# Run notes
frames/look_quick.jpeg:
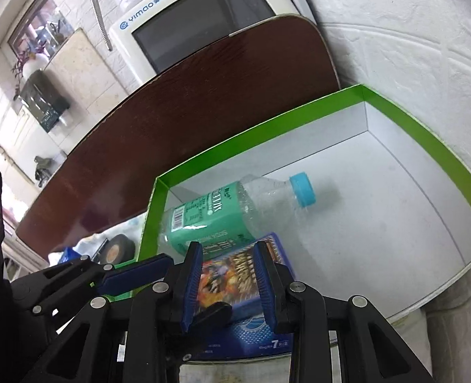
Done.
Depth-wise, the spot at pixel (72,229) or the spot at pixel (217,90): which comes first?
The spot at pixel (217,90), it seems.

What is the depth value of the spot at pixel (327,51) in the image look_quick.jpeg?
It's roughly 16.9 centimeters from the lens.

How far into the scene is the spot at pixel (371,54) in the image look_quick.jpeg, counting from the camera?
It's about 13.1 centimeters away.

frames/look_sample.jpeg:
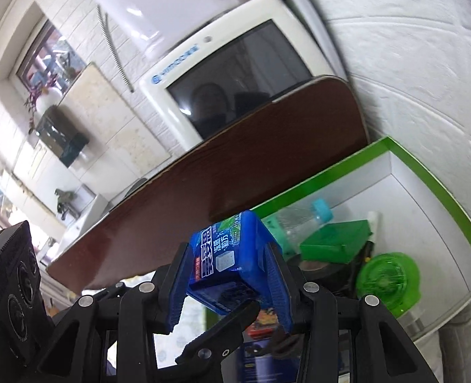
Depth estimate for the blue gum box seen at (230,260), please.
Approximately 10.6 centimeters.

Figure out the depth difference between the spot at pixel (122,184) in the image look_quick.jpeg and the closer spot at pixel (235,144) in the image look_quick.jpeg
The spot at pixel (122,184) in the image look_quick.jpeg sits 4.0 centimeters further back.

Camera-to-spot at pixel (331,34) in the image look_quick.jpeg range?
It's roughly 17.2 centimeters from the lens.

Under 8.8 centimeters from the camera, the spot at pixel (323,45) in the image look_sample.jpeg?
Nope

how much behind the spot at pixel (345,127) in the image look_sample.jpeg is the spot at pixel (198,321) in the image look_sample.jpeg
About 6.0 centimeters further away.

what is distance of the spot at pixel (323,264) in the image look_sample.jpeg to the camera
It's 17.8 centimeters away.

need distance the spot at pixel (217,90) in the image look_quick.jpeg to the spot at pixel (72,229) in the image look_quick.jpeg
Estimated: 39.6 centimeters.

